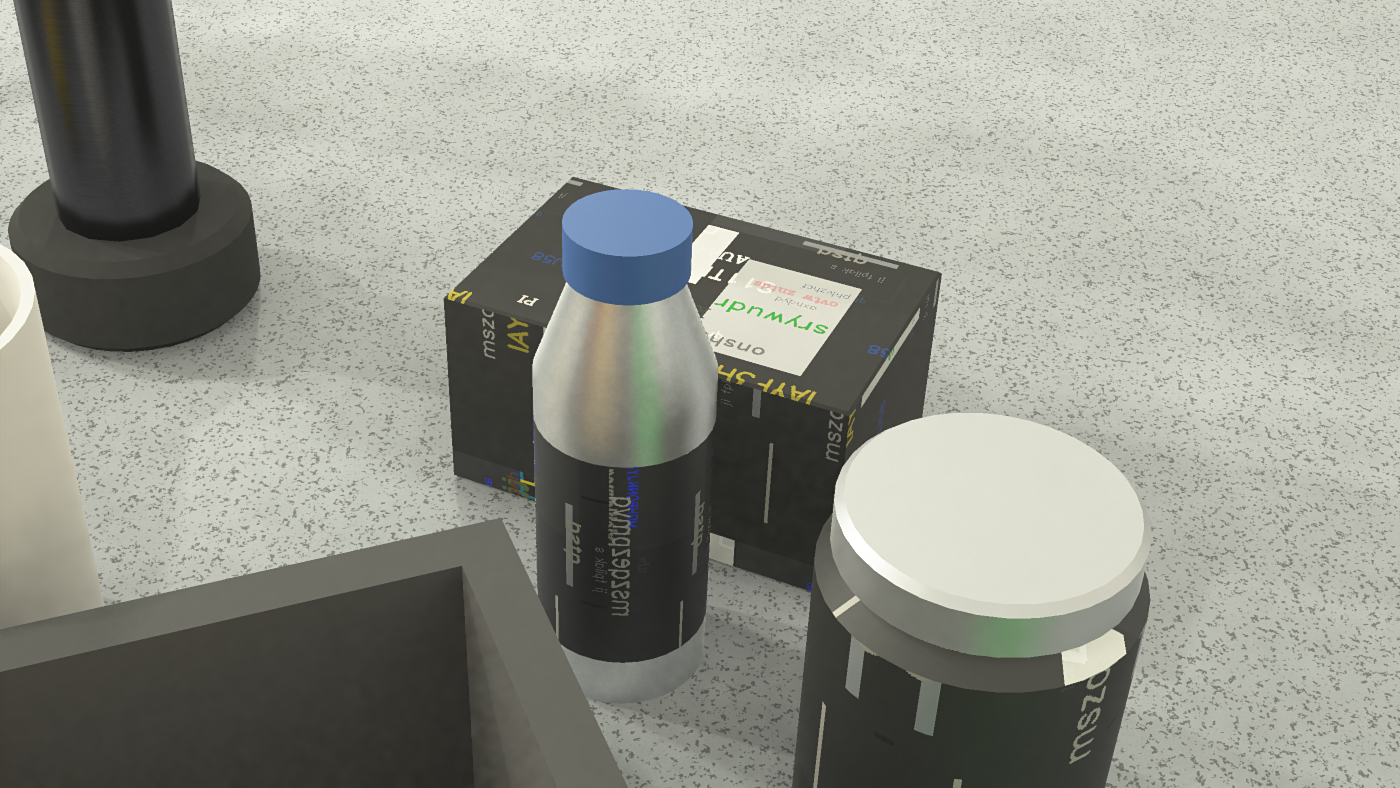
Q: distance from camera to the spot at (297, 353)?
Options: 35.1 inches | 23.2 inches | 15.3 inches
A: 23.2 inches
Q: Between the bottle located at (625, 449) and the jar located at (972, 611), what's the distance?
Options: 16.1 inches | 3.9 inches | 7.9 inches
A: 3.9 inches
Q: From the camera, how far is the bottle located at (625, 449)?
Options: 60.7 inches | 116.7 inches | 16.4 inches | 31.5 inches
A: 16.4 inches
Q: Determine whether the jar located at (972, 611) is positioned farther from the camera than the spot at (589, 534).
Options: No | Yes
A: No
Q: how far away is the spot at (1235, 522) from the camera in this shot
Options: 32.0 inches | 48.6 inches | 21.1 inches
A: 21.1 inches
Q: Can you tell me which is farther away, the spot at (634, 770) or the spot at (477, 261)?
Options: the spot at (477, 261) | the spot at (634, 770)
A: the spot at (477, 261)
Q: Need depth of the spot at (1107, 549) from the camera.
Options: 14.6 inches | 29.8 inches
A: 14.6 inches
